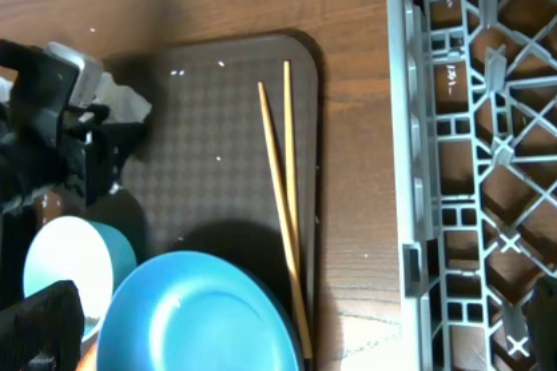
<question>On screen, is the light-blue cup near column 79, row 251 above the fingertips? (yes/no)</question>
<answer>Yes</answer>
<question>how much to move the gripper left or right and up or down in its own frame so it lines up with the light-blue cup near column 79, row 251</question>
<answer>Left: 23.9 cm, down: 20.4 cm</answer>
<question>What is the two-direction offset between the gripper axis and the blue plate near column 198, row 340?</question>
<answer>Left: 10.4 cm, down: 25.1 cm</answer>
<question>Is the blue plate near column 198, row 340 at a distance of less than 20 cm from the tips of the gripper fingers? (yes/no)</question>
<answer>No</answer>
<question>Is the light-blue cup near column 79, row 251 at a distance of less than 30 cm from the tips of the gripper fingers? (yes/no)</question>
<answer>No</answer>
